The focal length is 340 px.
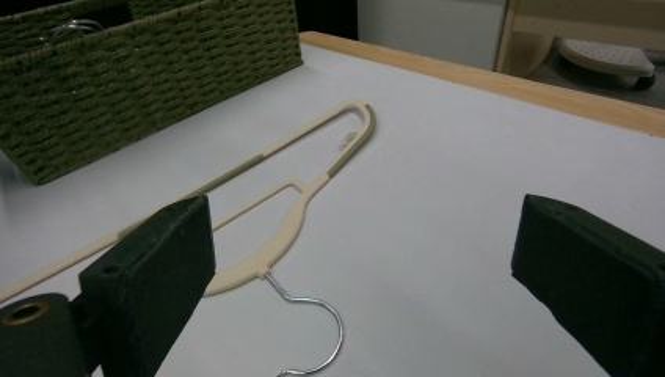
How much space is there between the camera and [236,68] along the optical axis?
45.4 centimetres

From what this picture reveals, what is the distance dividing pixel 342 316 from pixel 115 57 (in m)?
0.35

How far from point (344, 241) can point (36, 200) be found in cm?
31.9

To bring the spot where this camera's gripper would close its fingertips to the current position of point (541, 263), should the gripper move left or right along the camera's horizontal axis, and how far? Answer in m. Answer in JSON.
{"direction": "right", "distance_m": 0.044}

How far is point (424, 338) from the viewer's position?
19.7 cm

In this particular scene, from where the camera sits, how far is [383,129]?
364mm

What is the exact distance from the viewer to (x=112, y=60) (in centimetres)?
35.5

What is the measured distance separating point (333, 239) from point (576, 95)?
1.175ft

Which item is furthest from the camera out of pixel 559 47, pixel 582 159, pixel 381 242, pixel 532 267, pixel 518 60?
pixel 559 47

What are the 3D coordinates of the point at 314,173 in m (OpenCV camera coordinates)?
(-0.016, -0.014, 0.324)

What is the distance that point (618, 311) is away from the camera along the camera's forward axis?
0.216ft

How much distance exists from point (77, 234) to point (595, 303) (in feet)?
1.18

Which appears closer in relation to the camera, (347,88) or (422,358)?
(422,358)

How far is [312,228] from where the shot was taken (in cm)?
27.2

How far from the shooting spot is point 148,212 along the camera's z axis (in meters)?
0.31

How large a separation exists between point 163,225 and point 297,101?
380 mm

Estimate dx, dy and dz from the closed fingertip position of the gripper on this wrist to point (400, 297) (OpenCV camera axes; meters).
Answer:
(0.035, 0.064, 0.106)

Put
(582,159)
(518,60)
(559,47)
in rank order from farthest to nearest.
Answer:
(559,47), (518,60), (582,159)

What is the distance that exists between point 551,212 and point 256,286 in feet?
0.65

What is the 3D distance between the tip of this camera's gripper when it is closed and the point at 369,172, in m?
0.21

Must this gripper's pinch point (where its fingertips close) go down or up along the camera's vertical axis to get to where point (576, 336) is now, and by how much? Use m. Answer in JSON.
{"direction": "down", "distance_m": 0.027}

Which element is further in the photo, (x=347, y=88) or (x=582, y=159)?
(x=347, y=88)

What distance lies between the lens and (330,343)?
7.94 inches

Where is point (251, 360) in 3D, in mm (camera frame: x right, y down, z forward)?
(-47, 101, 199)

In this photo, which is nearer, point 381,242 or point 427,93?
point 381,242

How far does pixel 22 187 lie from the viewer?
36.1 cm

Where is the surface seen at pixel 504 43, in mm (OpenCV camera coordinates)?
(682, -573, 1340)
